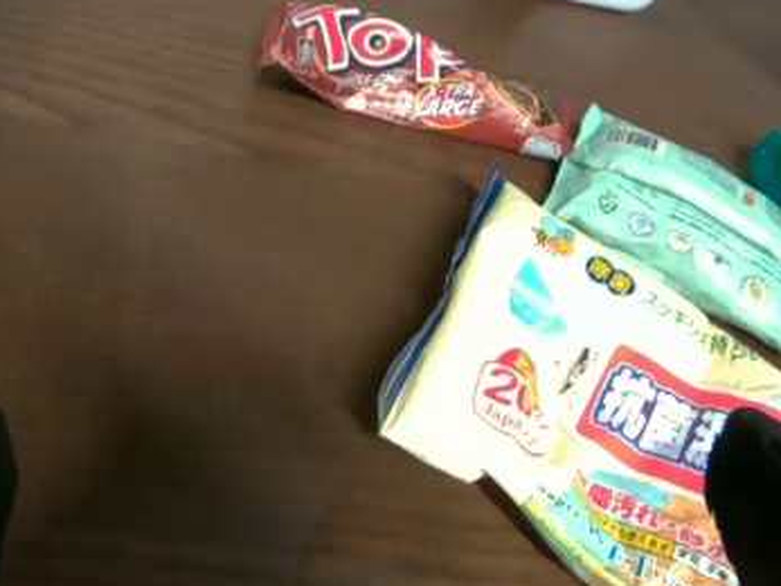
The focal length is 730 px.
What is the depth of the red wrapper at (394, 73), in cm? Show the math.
True size ≈ 15.6 cm
Opposite edges: (266, 31), (569, 132)
Size in pixels = sqrt((569 - 266)^2 + (132 - 31)^2) = 319 px
Distance from the camera = focal length * true size / size in pixels = 730 * 15.6 / 319 = 35.7 cm
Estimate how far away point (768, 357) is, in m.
0.322
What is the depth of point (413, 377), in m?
0.227
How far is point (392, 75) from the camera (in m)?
0.335
